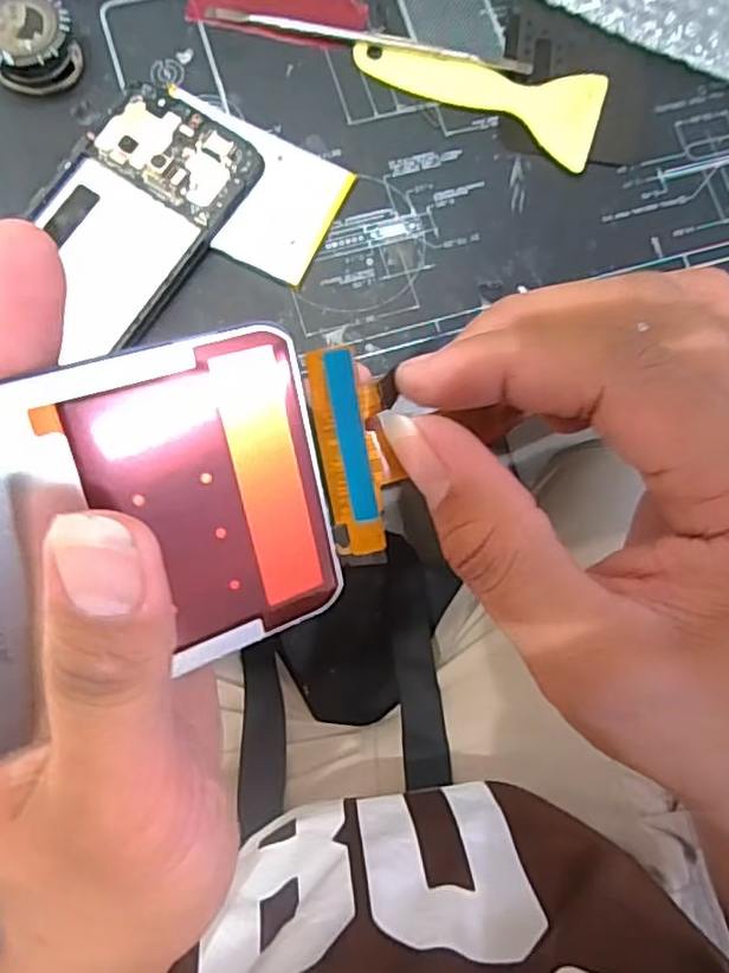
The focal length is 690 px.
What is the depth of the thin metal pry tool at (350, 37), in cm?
33.8
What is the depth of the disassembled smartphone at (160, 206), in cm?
30.3
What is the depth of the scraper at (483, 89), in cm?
33.7
